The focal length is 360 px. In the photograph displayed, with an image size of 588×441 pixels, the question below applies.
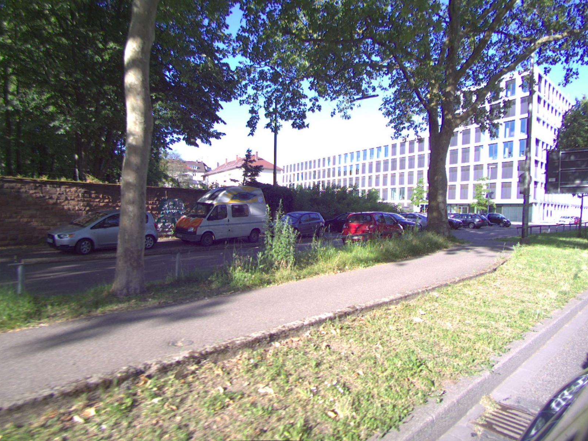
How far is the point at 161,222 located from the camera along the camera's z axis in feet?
58.3

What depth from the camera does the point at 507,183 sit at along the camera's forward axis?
6574 centimetres

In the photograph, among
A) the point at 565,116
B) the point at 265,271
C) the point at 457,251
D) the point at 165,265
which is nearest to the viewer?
the point at 265,271

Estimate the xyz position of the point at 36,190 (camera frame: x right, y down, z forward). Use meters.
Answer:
(-10.00, -1.10, 13.49)

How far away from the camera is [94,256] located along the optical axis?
18.5ft

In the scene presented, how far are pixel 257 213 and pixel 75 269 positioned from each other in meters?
9.70

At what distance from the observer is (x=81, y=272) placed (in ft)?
28.3

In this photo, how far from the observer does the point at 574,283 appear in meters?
7.37

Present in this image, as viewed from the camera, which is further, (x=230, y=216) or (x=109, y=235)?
(x=230, y=216)

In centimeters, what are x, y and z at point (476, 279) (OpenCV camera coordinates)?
(342, 106, 716)

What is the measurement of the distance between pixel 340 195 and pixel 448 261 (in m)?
29.1

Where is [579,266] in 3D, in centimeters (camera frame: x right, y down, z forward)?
(690, 107, 936)

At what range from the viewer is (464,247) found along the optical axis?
43.0ft

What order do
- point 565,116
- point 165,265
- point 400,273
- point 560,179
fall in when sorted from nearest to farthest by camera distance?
point 400,273, point 165,265, point 560,179, point 565,116

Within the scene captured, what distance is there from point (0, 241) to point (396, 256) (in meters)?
13.8

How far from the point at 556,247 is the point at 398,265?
349 inches

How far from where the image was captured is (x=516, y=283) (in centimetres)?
711

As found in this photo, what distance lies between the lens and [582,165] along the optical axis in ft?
59.7

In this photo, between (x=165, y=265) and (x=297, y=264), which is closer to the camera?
(x=297, y=264)

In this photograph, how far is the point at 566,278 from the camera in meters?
7.78

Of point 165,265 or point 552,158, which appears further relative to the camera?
point 552,158

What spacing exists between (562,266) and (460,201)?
7035cm

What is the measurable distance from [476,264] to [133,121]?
7.85 metres
